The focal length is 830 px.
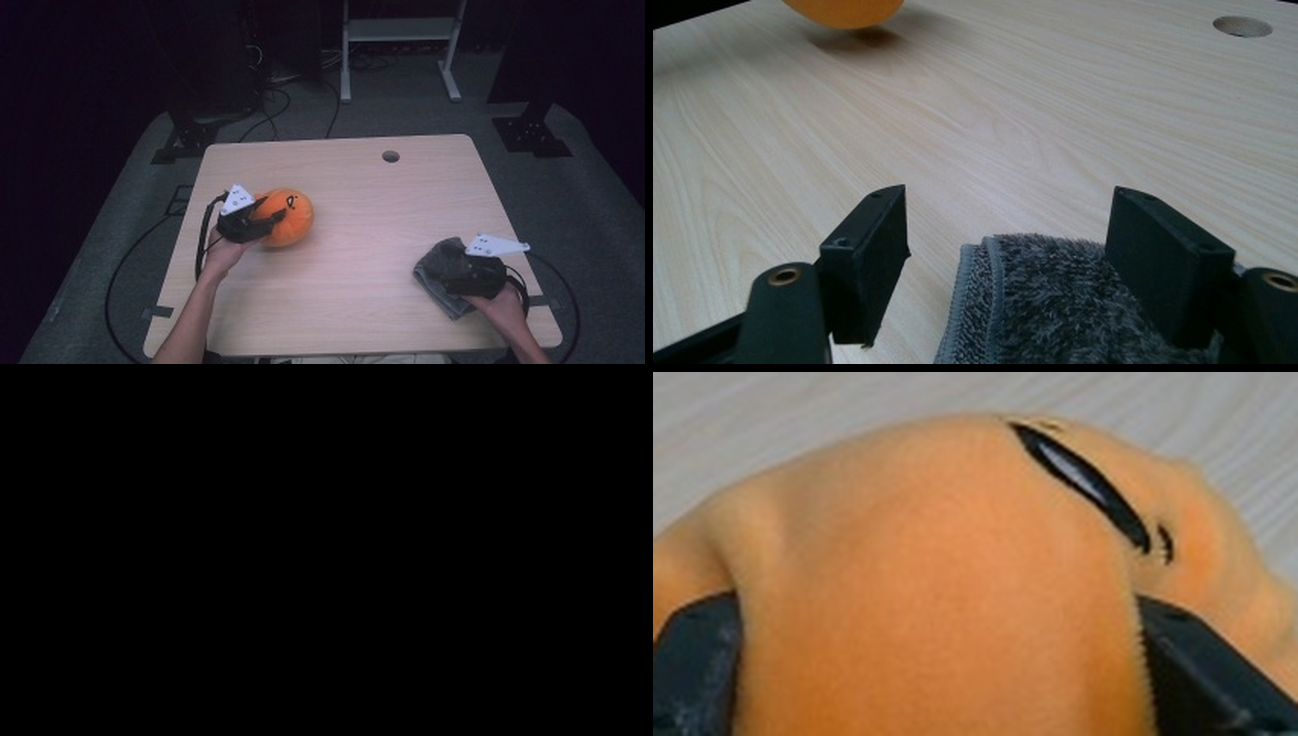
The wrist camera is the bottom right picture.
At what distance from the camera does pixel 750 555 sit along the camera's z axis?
0.10 m

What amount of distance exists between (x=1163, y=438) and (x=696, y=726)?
320 mm

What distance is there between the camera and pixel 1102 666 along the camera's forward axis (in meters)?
0.09

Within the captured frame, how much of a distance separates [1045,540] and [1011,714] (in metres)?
0.02

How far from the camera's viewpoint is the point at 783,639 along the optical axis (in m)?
0.09

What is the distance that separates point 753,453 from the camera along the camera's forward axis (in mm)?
342

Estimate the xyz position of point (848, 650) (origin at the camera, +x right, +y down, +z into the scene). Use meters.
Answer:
(-0.013, 0.010, 0.084)

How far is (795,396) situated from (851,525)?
30.3 centimetres

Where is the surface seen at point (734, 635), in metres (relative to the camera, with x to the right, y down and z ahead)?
(-0.026, 0.009, 0.087)

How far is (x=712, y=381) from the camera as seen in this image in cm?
38.6

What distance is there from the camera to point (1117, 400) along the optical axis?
38.8 cm

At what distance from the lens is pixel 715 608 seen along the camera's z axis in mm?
92

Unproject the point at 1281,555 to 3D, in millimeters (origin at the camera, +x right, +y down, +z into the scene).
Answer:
(106, 1, 311)

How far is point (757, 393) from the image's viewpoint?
0.38m

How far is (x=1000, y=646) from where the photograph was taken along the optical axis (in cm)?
8.4
